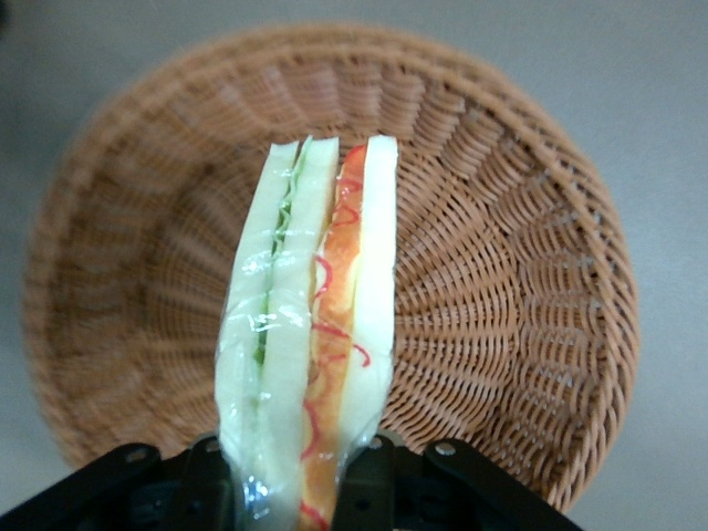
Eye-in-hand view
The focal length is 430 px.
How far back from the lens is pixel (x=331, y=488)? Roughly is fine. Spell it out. ten centimetres
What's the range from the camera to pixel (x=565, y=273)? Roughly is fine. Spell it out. twenty centimetres
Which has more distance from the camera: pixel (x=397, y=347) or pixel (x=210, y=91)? pixel (x=397, y=347)
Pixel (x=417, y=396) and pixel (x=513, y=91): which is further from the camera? pixel (x=417, y=396)
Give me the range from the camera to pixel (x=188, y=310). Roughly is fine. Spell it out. twenty-five centimetres
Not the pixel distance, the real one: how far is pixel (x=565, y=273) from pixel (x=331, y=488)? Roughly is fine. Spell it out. sixteen centimetres
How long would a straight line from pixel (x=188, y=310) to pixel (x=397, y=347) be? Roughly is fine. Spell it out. twelve centimetres
